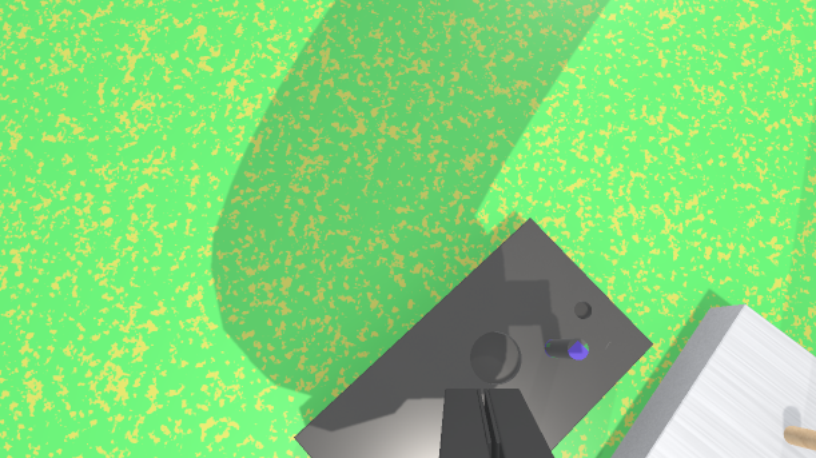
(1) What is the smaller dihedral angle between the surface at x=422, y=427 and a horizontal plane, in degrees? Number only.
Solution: 0
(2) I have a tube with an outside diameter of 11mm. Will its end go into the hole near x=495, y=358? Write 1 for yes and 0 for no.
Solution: 1
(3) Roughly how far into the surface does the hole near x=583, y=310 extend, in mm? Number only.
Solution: 4
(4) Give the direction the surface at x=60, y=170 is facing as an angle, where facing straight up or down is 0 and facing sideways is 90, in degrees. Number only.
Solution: 0
